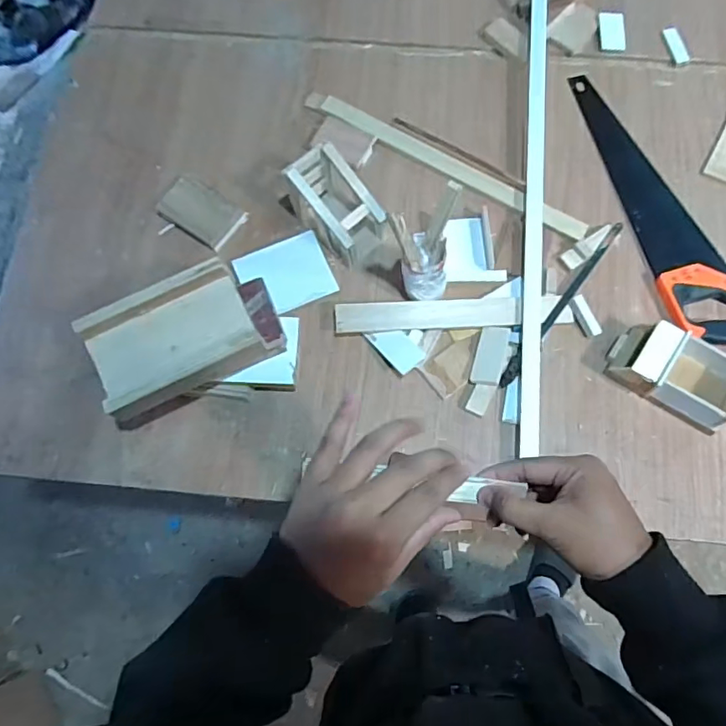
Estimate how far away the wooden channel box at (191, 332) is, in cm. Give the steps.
Opposite edges: (98, 377), (268, 293)
Physical size ≈ 24.2 cm
Size in the image = sqrt((268 - 98)^2 + (377 - 293)^2) = 190 px
Focal length ≈ 530 px
Depth = focal length * physical size / size in the image = 530 * 24.2 / 190 = 67.5 cm
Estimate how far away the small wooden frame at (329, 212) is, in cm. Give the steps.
Opposite edges: (298, 158), (378, 263)
Physical size ≈ 19.2 cm
Size in the image = sqrt((378 - 298)^2 + (263 - 158)^2) = 132 px
Depth = focal length * physical size / size in the image = 530 * 19.2 / 132 = 77.1 cm
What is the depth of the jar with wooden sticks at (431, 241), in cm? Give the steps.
Opposite edges: (449, 181), (431, 300)
Physical size ≈ 16.0 cm
Size in the image = sqrt((449 - 431)^2 + (300 - 181)^2) = 120 px
Depth = focal length * physical size / size in the image = 530 * 16.0 / 120 = 70.7 cm
